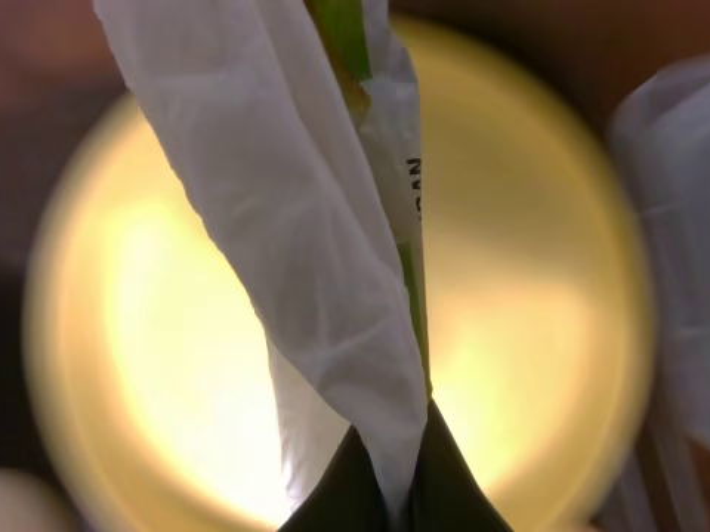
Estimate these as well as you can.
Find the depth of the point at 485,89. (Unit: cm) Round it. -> 19 centimetres from the camera.
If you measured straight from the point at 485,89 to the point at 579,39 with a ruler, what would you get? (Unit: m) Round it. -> Somewhere around 0.05 metres.
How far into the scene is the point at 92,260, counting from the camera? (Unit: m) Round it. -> The camera is 0.19 metres from the point at 92,260.
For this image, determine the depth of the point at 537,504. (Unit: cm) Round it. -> Looks like 18 centimetres.
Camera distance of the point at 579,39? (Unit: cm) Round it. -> 19 centimetres or so.
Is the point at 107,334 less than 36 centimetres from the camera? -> yes
